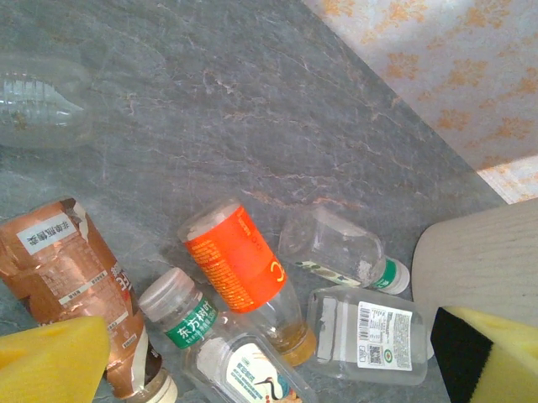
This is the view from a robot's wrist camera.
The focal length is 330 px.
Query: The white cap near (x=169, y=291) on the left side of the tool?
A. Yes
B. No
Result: A
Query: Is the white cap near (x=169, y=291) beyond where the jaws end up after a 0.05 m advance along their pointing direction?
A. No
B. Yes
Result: B
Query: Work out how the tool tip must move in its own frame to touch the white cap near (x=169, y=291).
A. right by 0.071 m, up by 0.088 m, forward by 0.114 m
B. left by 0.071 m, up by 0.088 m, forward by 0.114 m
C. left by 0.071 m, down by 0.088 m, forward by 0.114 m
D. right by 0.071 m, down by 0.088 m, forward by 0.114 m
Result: C
